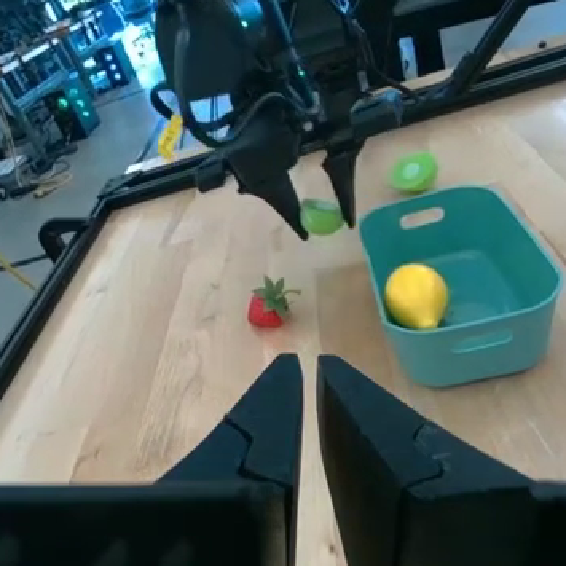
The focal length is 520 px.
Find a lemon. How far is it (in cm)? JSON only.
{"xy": [416, 294], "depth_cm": 34.6}
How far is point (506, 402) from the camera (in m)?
0.301
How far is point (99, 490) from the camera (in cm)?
3.6
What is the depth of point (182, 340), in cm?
45.4
